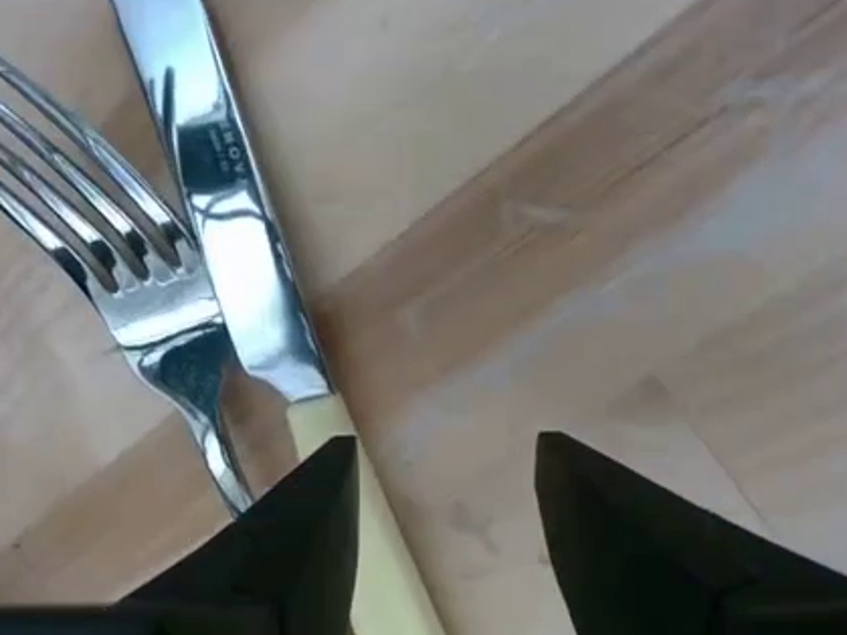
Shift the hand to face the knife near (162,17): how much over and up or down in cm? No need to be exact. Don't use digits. Five centimetres to the left, seven centimetres up.
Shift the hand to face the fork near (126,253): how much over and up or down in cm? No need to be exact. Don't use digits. Six centimetres to the left, three centimetres up.
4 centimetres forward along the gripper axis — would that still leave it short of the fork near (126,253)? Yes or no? No.
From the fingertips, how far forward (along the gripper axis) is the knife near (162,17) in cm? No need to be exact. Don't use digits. Two centimetres.
